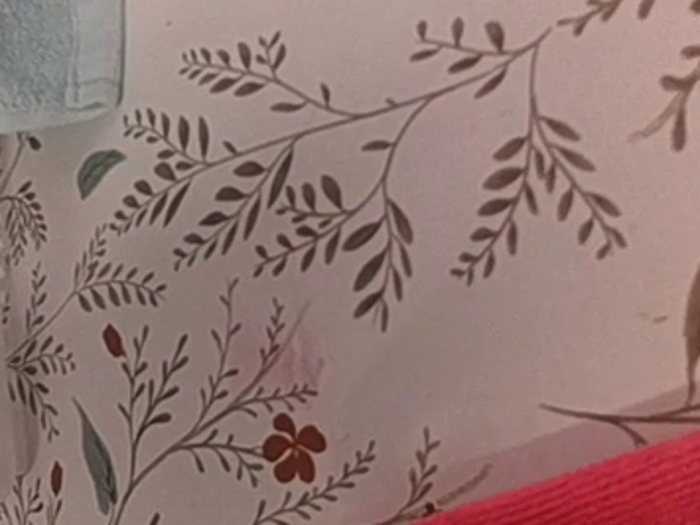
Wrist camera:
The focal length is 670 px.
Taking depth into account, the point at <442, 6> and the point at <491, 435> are 7.4 cm apart.
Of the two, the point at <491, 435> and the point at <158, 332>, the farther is the point at <158, 332>.
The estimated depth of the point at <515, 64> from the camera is 10.6 cm.
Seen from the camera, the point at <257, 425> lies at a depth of 13.1 cm.
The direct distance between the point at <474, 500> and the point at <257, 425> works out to 4.8 cm.
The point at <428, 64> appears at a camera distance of 11.6 cm.
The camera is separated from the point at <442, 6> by 11.5 cm.
